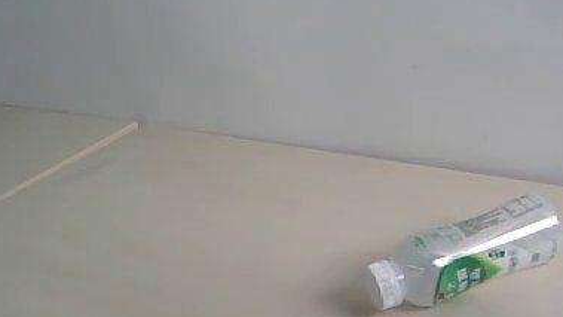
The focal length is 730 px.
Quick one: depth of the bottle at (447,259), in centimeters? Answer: 61.5
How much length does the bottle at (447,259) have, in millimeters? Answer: 178
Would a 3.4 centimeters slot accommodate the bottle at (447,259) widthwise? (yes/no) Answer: no
